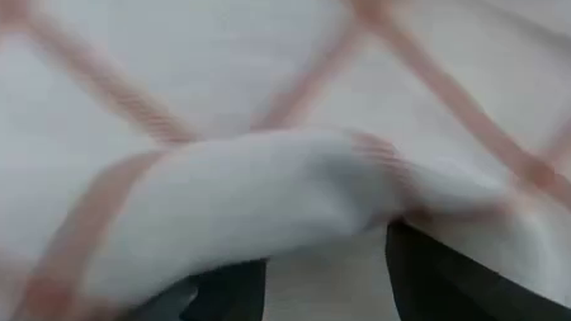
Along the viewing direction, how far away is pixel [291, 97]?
Roughly 107 mm.
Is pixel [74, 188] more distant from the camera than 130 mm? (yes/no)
No
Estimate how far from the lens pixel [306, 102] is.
That's 107 mm.
